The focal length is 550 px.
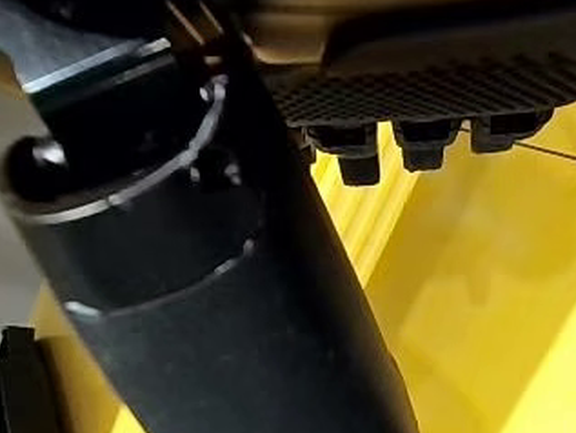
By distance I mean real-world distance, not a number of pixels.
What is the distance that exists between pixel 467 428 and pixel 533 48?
605 mm

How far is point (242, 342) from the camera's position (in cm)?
6.6

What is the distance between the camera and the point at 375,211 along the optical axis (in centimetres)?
30.3

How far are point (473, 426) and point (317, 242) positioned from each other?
597mm

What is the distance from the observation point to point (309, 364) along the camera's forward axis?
0.069 meters

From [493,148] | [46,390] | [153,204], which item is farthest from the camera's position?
[46,390]

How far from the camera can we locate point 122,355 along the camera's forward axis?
6.8 cm

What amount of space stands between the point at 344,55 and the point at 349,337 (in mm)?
35

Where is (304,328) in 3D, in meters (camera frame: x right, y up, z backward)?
(0.002, -0.014, -0.068)

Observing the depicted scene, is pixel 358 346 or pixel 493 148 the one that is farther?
pixel 493 148

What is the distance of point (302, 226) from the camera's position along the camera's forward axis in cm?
6.8

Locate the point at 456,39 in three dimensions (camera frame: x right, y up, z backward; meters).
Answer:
(0.019, 0.020, -0.065)

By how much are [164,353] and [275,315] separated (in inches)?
0.54

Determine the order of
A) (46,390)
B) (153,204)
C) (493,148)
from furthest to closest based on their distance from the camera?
(46,390) > (493,148) > (153,204)

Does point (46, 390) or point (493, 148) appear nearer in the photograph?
point (493, 148)

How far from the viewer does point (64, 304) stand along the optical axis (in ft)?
0.224

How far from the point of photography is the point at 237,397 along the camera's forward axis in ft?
0.224

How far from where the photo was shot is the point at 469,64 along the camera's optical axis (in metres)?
0.070

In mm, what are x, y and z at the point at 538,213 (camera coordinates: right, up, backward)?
(283, 7, -603)

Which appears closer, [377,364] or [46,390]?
[377,364]

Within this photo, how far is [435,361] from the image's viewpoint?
0.652m

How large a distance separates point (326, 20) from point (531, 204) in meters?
0.615
